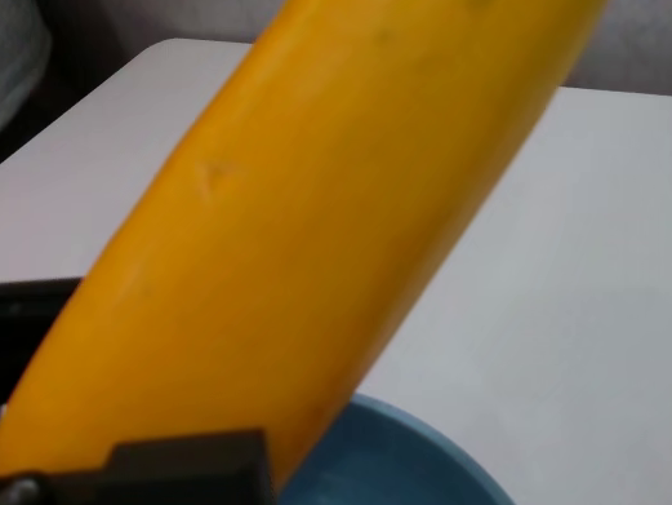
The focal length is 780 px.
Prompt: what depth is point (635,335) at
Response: ~14.0 inches

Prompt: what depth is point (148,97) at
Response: ~28.7 inches

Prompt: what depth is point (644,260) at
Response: ~15.3 inches

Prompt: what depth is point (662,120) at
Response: ~18.5 inches

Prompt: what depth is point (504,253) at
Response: ~16.7 inches

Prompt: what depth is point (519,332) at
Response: ~14.9 inches

